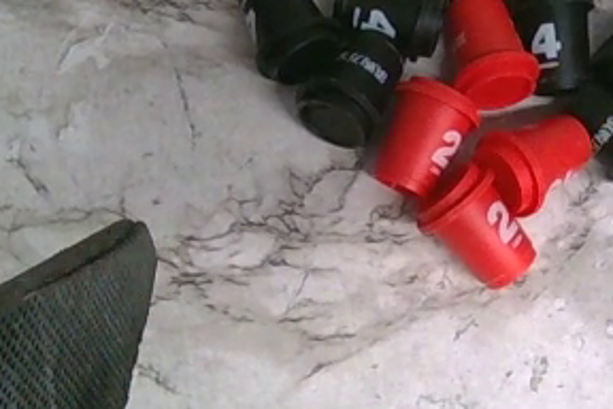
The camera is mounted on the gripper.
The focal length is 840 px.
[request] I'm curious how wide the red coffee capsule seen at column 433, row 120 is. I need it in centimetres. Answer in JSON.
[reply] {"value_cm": 2.8}
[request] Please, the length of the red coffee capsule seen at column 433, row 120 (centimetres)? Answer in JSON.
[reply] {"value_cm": 4.3}
